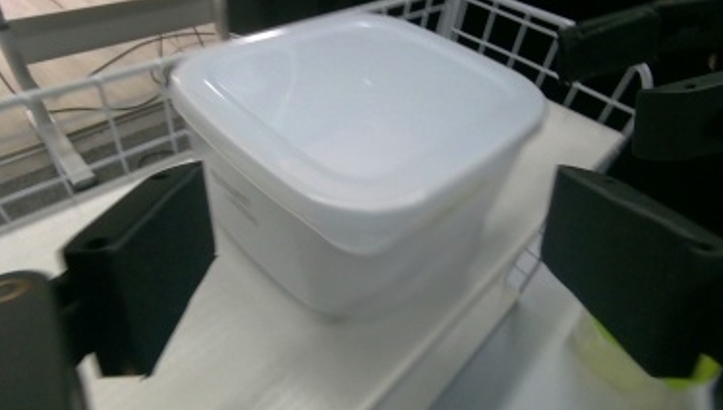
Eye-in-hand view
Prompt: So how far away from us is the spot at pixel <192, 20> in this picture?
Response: 1420 mm.

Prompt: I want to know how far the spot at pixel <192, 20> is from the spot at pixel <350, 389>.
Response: 1571 mm.

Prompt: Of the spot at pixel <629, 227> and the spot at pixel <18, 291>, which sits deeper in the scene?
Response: The spot at pixel <629, 227>.

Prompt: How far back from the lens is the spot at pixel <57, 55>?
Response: 1287 mm.

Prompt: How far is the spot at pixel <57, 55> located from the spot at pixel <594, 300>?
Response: 1646 mm.

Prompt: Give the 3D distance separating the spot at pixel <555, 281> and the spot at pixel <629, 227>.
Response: 400 mm.

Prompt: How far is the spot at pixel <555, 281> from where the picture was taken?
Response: 445 mm.

